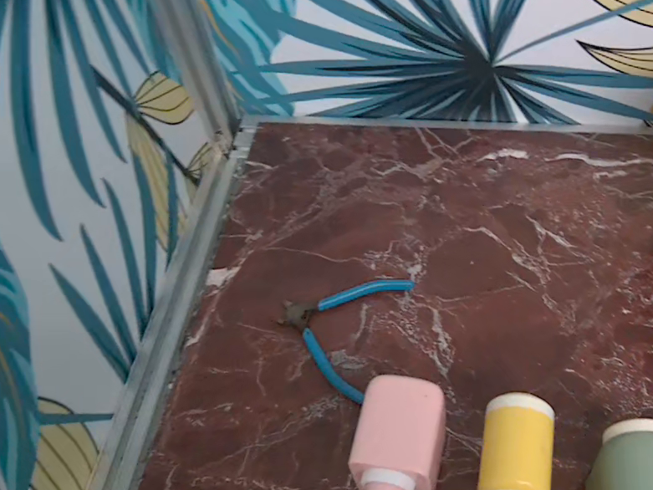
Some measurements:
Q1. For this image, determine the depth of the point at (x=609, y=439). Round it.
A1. approximately 33 cm

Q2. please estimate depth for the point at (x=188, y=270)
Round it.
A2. approximately 60 cm

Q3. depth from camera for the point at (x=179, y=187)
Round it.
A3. approximately 68 cm

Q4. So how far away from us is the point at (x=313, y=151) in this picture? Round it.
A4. approximately 66 cm

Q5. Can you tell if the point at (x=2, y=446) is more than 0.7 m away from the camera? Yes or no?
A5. no

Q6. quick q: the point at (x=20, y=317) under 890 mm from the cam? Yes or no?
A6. yes

